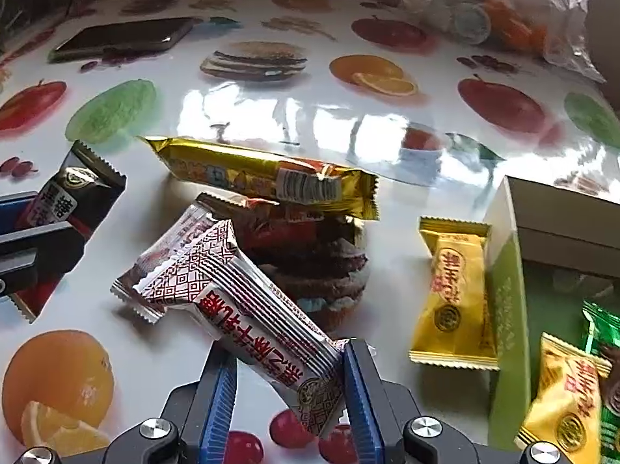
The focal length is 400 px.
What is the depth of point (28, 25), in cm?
48.5
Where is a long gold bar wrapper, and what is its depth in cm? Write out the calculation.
Pixel: (267, 177)
Opposite edges: (255, 197), (263, 152)
Span in pixels = sqrt((263 - 255)**2 + (197 - 152)**2) = 46 px
Actual span ~ 2.2 cm
Distance = focal length * actual span / span in pixels = 400 * 2.2 / 46 = 19.1 cm
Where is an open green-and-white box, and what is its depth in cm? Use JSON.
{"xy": [508, 287], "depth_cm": 15.3}
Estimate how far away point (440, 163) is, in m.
0.240
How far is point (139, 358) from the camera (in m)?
0.167
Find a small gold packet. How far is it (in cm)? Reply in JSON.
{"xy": [451, 299], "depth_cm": 16.1}
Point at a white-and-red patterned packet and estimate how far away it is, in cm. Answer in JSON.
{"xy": [235, 299], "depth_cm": 10.5}
